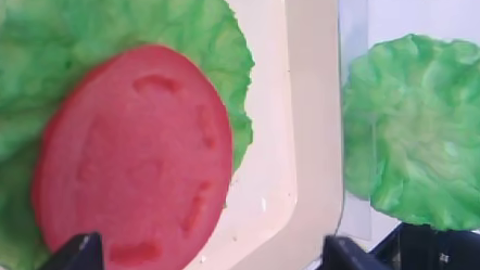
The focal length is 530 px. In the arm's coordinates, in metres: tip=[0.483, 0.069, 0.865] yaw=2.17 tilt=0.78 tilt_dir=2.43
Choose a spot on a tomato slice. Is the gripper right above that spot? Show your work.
Tomato slice: at (134, 169)
Where the gripper would land: (87, 203)
Gap right in the picture ≈ 0.017 m
Gap up in the picture ≈ 0.008 m
Picture right, in the arm's axes = (cos(yaw), sin(yaw)) = (cos(2.17), sin(2.17)) = (-0.564, 0.826)
Picture up, in the arm's axes = (-sin(yaw), cos(yaw)) = (-0.826, -0.564)
Move = gap right · picture right + gap up · picture up = 0.017 · (-0.564, 0.826) + 0.008 · (-0.826, -0.564) = (-0.016, 0.010) m
Target = tip + move = (0.483, 0.069) + (-0.016, 0.010) = (0.467, 0.079) m
Length of the move = √((-0.016)² + 0.010²) = 0.019 m
Lined up (within 0.02 m)? 0.019 < 0.02, so yes
